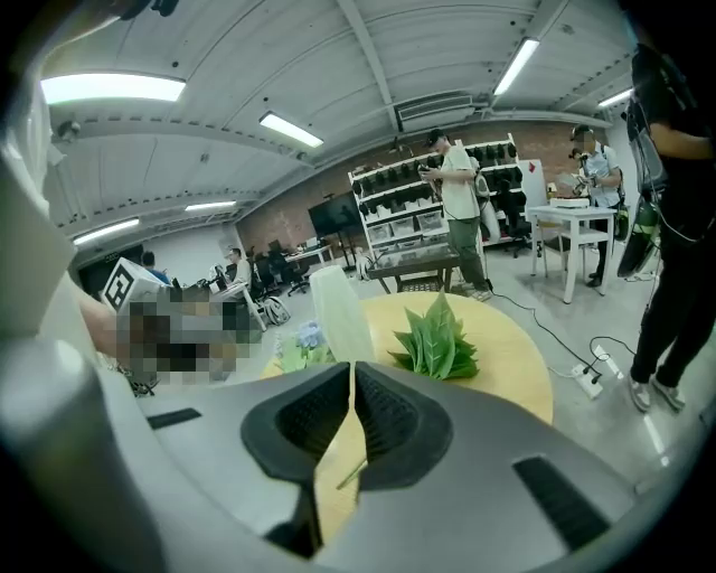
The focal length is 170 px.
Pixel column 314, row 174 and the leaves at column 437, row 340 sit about 14.4 ft from each other.
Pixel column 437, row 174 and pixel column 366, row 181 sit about 6.2 ft from each other.
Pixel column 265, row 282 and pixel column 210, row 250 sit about 6.9 ft from each other.
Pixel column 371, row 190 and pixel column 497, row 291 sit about 8.5 ft from each other.
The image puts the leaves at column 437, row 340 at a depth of 0.6 ft.
